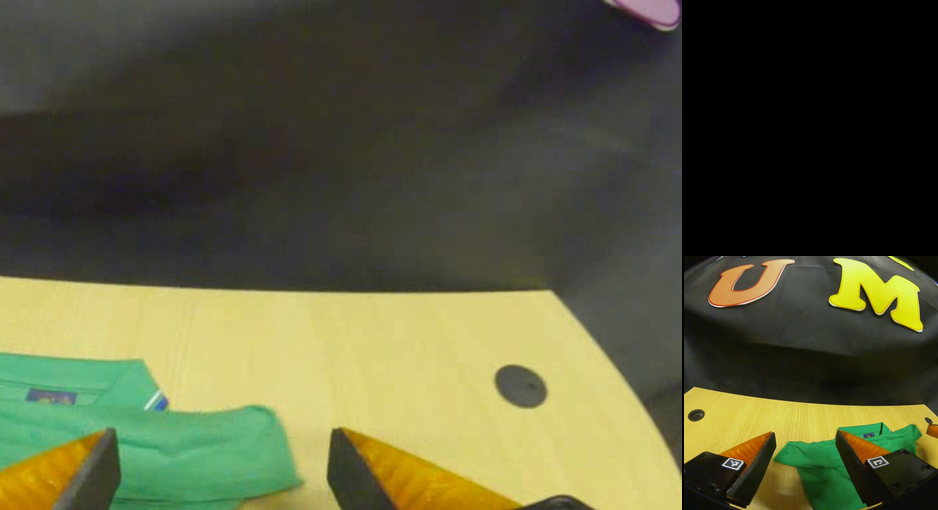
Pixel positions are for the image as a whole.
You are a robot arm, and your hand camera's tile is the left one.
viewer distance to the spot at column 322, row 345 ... 33.5 cm
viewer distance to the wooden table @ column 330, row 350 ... 33.3 cm
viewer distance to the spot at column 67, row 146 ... 29.6 cm
